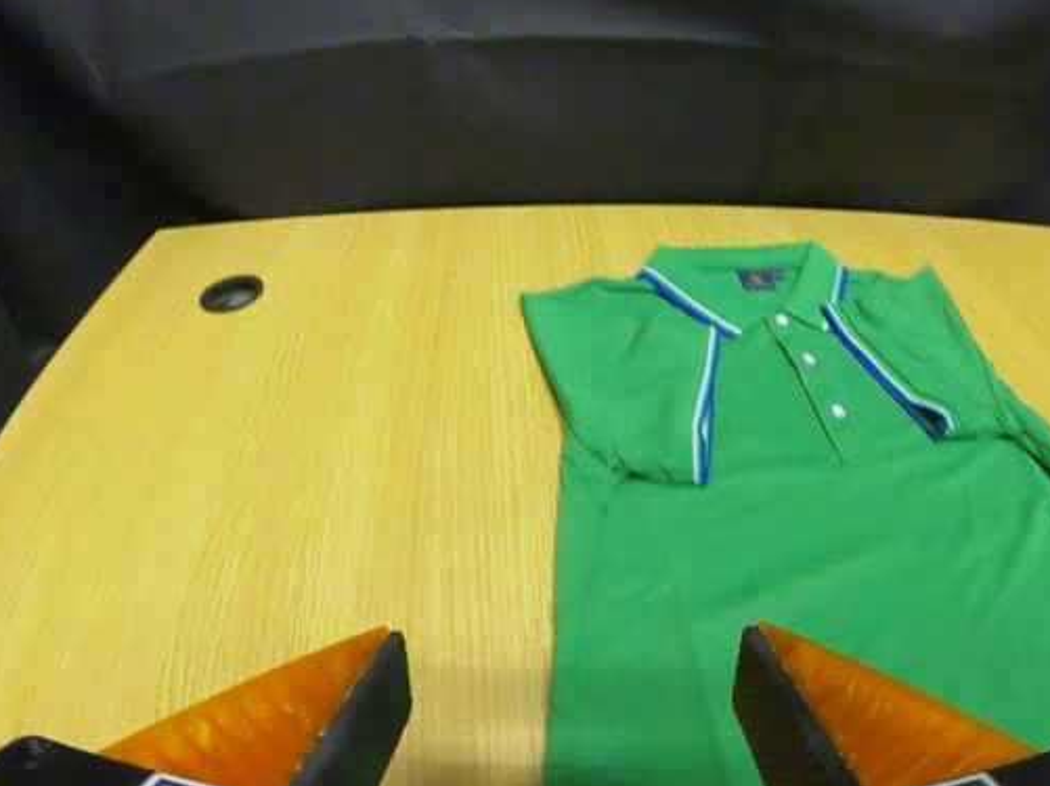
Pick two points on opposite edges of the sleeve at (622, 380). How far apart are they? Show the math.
Actual size ≈ 9.9 cm
Edge pixels: (543, 373), (710, 388)
Apparent size = √((710 - 543)² + (388 - 373)²) = 168 px
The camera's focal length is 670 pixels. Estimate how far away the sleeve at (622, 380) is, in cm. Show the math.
Depth = focal length × actual size / apparent size = 670 × 9.9 / 168 = 39.5 cm
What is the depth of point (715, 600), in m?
0.276
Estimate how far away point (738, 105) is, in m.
0.548
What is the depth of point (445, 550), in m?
0.297
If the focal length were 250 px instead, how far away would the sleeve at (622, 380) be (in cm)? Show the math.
Depth = focal length × actual size / apparent size = 250 × 9.9 / 168 = 14.7 cm
